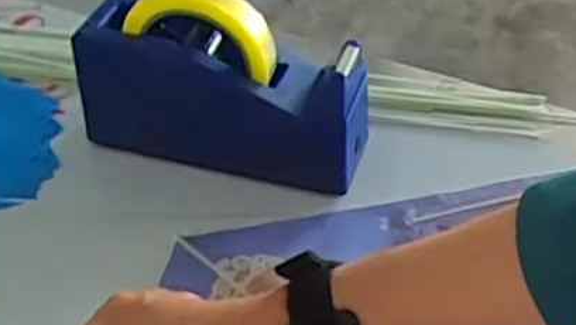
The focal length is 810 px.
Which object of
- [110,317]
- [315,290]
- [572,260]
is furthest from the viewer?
[110,317]

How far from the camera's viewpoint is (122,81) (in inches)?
22.35

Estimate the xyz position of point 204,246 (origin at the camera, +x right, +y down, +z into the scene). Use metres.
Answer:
(-0.055, 0.055, 0.537)

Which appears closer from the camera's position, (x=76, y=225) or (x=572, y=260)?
(x=572, y=260)

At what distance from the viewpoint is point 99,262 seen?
0.54 m

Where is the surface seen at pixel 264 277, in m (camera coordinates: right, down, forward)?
(-0.015, 0.073, 0.515)

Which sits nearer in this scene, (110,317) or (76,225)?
(110,317)

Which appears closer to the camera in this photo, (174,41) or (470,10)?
(174,41)

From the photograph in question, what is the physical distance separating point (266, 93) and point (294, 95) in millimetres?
20

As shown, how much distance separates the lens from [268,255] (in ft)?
1.72

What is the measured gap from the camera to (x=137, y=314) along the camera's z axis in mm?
389

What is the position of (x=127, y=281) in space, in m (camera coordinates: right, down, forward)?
(-0.103, 0.077, 0.524)

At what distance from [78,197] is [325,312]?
11.38 inches

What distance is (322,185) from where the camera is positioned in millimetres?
573

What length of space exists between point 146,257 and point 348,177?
0.15 metres

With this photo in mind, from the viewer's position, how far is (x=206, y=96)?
55.5 centimetres

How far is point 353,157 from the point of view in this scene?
0.56m

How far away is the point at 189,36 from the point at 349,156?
136mm

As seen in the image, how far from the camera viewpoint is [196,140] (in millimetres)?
586

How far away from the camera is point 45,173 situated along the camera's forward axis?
1.943 feet

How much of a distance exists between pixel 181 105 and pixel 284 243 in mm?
122

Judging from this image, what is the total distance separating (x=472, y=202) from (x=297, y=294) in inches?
9.71

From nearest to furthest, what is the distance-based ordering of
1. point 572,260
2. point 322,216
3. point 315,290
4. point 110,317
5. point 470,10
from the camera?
1. point 572,260
2. point 315,290
3. point 110,317
4. point 322,216
5. point 470,10
